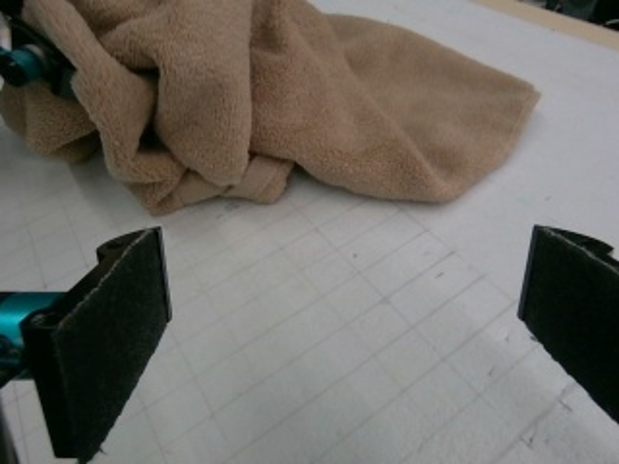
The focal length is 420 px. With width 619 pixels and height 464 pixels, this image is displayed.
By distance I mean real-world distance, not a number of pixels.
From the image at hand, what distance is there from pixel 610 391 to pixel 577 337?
0.011 m

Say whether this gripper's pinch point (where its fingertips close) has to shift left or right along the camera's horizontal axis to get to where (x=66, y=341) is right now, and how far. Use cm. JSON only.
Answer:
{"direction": "left", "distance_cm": 4.3}

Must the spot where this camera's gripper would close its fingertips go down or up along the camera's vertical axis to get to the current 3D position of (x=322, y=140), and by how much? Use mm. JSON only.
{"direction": "up", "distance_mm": 61}

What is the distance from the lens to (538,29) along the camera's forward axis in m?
0.388

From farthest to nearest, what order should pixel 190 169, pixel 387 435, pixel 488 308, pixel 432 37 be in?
pixel 432 37 > pixel 190 169 > pixel 488 308 > pixel 387 435

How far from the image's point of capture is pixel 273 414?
17.4 centimetres

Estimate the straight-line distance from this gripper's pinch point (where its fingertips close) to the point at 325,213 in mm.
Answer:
137

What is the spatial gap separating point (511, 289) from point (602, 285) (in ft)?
0.455

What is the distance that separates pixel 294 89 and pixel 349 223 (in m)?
0.088

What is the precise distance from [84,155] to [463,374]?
0.923 ft

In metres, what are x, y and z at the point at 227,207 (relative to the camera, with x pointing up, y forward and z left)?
(0.015, 0.258, 0.051)

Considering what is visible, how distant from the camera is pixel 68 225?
10.17 inches

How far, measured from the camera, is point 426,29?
401 mm

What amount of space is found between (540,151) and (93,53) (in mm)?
267

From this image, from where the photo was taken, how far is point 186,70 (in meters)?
0.206

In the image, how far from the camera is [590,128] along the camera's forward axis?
0.935ft

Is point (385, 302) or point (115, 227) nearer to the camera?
point (385, 302)

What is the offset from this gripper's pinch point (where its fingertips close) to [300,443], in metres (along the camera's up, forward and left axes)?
(-0.077, 0.053, 0.010)

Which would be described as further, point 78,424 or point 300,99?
point 300,99

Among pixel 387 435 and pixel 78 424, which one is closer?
pixel 78 424

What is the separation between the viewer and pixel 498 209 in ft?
0.793

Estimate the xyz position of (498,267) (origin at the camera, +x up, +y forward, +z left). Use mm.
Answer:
(-18, 216, -96)

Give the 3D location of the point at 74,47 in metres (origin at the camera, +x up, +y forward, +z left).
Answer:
(0.090, 0.200, 0.114)

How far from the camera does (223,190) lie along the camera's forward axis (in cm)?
25.6

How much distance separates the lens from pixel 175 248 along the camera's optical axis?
0.784 ft

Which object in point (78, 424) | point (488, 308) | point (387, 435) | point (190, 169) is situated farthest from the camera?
point (190, 169)

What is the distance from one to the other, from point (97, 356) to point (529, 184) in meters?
0.253
